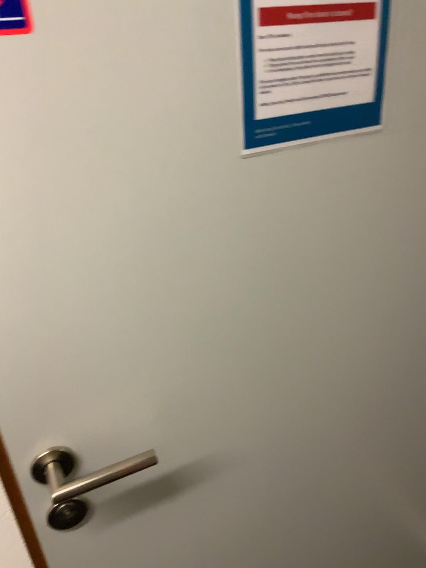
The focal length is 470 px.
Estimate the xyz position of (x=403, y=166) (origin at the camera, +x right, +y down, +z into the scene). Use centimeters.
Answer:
(26, -15, 65)

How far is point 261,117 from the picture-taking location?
1.76 ft

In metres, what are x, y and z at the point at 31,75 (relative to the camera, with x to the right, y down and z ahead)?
(-0.16, -0.18, 0.42)

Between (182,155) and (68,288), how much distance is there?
0.62 feet

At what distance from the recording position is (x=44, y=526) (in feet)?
1.98

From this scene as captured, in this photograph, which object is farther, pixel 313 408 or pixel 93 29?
pixel 313 408

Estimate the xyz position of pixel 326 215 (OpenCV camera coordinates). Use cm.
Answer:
(15, -8, 63)

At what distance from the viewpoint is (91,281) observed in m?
0.51

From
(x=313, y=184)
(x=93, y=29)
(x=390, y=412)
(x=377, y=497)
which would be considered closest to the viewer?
(x=93, y=29)

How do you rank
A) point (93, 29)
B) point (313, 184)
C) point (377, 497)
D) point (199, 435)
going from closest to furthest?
point (93, 29) → point (313, 184) → point (199, 435) → point (377, 497)

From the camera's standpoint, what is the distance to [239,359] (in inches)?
25.9

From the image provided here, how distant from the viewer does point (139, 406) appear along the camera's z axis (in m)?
0.61

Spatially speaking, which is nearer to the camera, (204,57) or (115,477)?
(204,57)

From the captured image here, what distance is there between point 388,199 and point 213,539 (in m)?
0.61

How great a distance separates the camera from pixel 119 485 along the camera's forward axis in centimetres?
64

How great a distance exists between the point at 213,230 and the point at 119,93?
19cm

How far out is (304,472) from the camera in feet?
2.71

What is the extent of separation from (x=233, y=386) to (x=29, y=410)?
27cm

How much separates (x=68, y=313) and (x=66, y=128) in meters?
0.19

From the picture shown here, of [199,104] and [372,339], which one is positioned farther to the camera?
[372,339]

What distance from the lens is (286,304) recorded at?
66 cm

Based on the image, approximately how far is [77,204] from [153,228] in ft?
0.29

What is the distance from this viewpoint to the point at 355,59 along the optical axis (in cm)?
56
